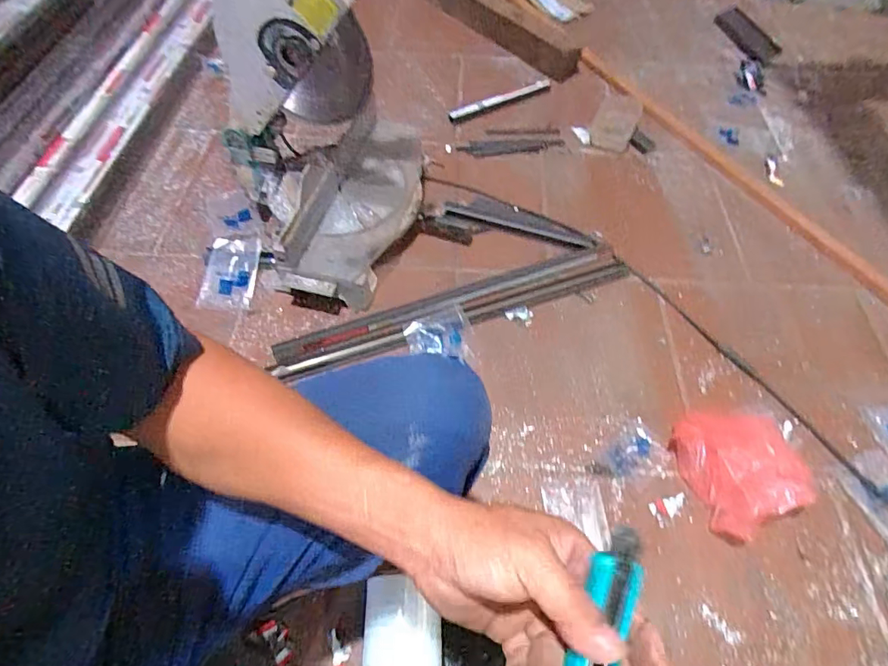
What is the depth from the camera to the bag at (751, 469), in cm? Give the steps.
Opposite edges: (682, 415), (755, 536)
True span across the view ≈ 21.3 cm
Apparent span = √((755 − 682)² + (536 − 415)²) = 141 px
Focal length ≈ 490 px
Depth = focal length × true span / apparent span = 490 × 21.3 / 141 = 74.0 cm
